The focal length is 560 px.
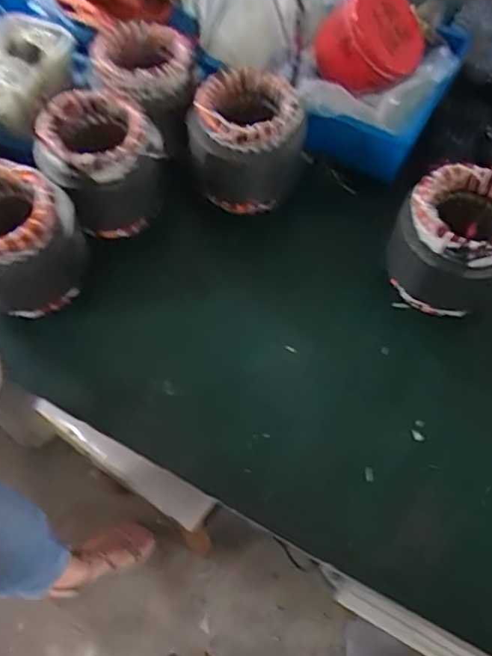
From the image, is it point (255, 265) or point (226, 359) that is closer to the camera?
point (226, 359)

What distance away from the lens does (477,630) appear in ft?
1.742

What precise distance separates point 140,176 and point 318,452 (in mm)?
439

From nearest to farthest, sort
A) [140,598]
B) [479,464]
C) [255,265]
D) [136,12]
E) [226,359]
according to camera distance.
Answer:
[479,464], [226,359], [255,265], [136,12], [140,598]

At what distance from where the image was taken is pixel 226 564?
4.122ft

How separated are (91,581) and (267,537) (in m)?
0.414

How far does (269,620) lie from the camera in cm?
120.9

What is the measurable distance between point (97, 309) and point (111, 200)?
0.498 feet

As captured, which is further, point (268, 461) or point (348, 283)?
point (348, 283)

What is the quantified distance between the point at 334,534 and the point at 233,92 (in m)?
0.588

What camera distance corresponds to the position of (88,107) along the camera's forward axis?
0.763 metres

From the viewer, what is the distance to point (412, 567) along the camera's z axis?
56.5cm

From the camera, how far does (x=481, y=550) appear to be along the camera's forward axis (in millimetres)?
579

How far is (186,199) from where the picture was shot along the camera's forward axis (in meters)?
0.820

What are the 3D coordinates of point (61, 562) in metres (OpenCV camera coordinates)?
(-0.360, 0.459, 1.071)

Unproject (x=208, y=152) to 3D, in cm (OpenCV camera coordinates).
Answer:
(-4.9, -22.9, 75.7)

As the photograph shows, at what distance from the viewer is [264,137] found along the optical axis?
2.367ft

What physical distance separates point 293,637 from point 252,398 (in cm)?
80.1

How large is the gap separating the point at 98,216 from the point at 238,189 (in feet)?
0.638

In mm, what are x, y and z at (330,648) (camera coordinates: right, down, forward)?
(185, 704, 1176)

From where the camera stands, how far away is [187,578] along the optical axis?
4.123ft

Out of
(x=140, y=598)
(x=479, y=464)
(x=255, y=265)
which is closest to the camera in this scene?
(x=479, y=464)

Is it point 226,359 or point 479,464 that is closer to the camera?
point 479,464
